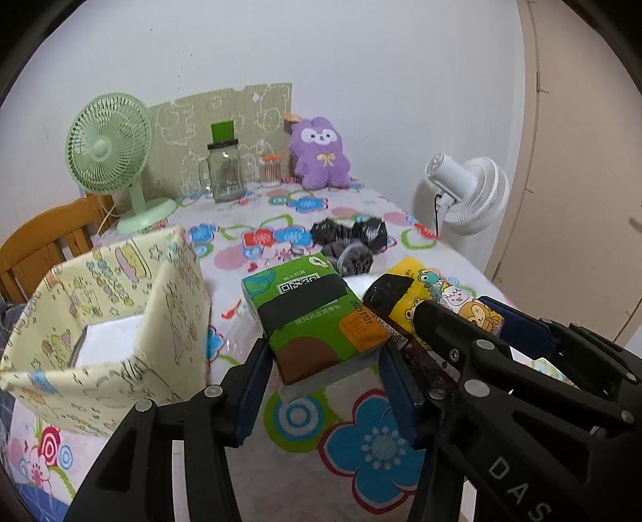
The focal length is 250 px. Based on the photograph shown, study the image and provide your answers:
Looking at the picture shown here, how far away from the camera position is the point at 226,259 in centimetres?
32.9

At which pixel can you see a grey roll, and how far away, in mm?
[355, 259], 266 mm

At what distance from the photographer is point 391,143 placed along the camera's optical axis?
2.259ft

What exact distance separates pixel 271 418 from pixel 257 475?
4.7cm

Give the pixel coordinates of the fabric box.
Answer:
[109, 318]

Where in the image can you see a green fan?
(110, 152)

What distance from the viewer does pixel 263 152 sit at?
60.4 cm

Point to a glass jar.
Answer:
(226, 168)

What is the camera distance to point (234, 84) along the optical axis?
1.500 ft

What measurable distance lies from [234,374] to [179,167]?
679mm

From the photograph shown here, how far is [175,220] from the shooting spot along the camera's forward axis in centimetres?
45.8

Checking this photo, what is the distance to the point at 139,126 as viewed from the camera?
0.979ft

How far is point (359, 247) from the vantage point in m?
0.273

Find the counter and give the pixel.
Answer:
(305, 225)

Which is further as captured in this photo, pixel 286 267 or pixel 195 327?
pixel 195 327

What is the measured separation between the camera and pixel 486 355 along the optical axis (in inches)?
2.47

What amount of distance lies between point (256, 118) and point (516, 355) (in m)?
0.724

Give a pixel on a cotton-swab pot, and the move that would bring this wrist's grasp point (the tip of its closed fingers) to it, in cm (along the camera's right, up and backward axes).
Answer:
[269,170], offset (-13.5, 31.0, -43.3)

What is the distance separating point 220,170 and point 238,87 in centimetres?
25.8

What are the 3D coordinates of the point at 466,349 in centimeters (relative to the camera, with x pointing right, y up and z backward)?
(5.3, -2.6, -7.9)

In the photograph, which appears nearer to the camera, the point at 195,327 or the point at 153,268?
the point at 195,327

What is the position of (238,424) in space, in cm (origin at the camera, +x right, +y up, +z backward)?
(-2.6, -4.4, -6.4)

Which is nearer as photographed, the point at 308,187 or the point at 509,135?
the point at 308,187
